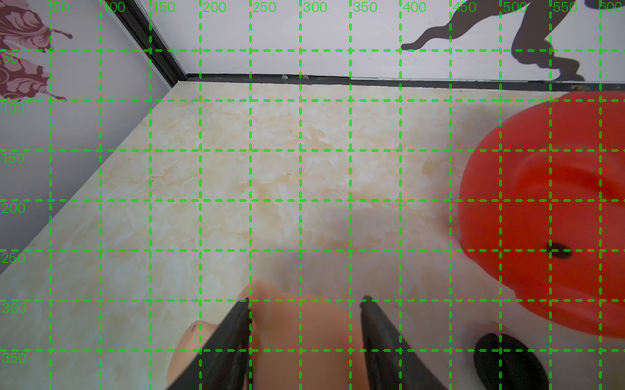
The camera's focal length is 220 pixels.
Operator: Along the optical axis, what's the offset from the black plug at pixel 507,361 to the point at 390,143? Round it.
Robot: 11 cm.
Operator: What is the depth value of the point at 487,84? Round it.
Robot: 27 cm.
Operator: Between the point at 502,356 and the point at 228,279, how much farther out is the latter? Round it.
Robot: 7 cm.
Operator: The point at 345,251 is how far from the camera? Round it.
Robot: 20 cm.
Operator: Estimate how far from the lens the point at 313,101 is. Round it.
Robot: 31 cm.
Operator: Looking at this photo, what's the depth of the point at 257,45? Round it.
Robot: 37 cm.
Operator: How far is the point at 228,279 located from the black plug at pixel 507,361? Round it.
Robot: 21 cm.
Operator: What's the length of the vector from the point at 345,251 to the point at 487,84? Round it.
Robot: 27 cm.
